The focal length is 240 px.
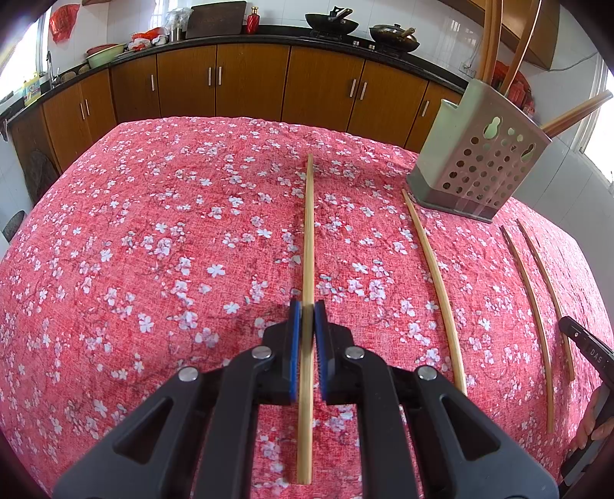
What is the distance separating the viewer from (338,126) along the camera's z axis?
1.163m

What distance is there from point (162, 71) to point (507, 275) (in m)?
1.541

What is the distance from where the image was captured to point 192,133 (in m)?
0.236

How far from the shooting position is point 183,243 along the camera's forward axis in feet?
0.463

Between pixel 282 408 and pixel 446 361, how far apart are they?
102mm

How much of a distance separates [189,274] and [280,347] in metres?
0.082

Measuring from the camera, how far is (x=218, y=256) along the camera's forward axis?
5.52 inches

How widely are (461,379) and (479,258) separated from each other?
12.7 cm

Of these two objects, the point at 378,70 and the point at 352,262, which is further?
the point at 378,70

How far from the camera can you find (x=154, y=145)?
213 millimetres

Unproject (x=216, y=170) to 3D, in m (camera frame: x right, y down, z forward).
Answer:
(-0.082, -0.073, 0.195)

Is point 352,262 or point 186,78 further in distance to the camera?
point 186,78

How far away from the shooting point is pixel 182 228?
14.9 cm

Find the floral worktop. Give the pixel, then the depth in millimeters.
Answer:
(134, 238), 136 millimeters

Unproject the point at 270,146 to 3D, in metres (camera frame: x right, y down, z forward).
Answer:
(-0.038, -0.113, 0.235)

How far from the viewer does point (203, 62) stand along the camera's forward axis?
2.719ft

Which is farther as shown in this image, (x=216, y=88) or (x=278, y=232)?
(x=216, y=88)

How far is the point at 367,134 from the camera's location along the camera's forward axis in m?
1.196
